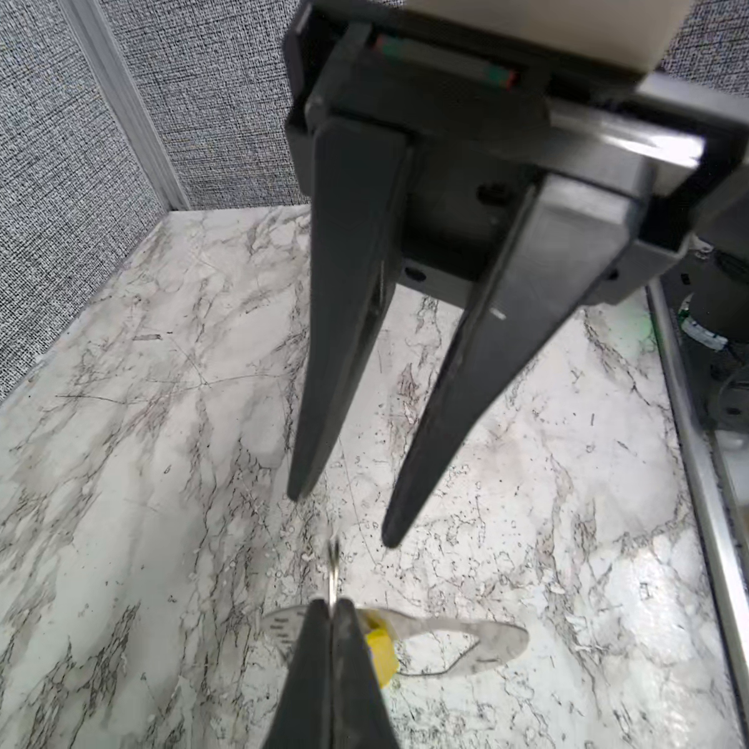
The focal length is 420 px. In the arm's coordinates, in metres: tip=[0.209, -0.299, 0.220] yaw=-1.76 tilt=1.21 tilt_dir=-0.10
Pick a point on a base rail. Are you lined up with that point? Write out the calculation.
Base rail: at (703, 494)
Going straight down, the gripper lands at: (401, 730)
Offset right in the picture ~ 0.225 m
Offset up in the picture ~ 0.116 m
Picture right, in the arm's axes = (cos(yaw), sin(yaw)) = (cos(-1.76), sin(-1.76)) = (-0.188, -0.982)
Picture up, in the arm's axes = (-sin(yaw), cos(yaw)) = (0.982, -0.188)
Move = offset right * picture right + offset up * picture up = 0.225 * (-0.188, -0.982) + 0.116 * (0.982, -0.188) = (0.072, -0.243) m
Target = tip + move = (0.209, -0.299) + (0.072, -0.243) = (0.281, -0.542) m
Distance to move = sqrt(0.072**2 + (-0.243)**2) = 0.253 m
Lined up (within 0.02 m)? 0.253 >= 0.02, so no
